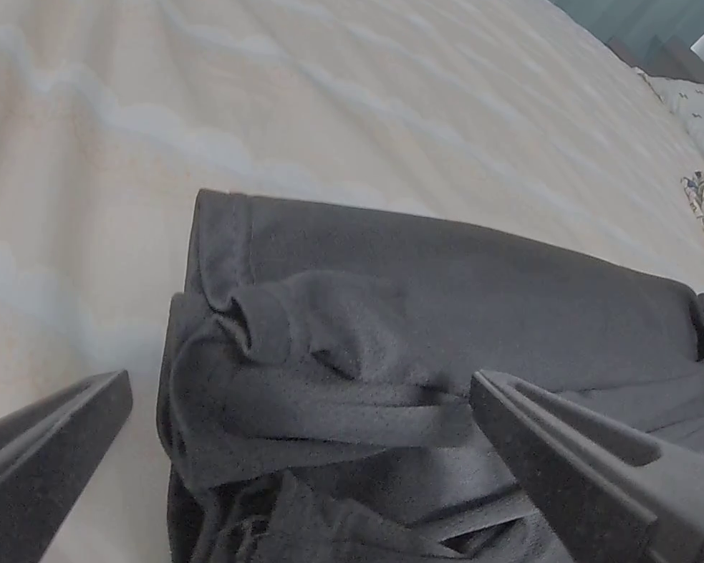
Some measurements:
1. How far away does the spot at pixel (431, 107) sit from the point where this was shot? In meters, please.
about 0.211m
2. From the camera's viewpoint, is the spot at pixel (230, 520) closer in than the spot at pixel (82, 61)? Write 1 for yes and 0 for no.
1
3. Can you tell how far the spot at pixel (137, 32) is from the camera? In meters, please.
about 0.121m
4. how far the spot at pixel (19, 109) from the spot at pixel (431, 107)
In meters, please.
about 0.212m
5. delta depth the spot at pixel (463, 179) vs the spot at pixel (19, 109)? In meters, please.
about 0.107m
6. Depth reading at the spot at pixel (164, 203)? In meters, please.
about 0.104m
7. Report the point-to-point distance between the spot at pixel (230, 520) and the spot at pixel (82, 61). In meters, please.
about 0.161m
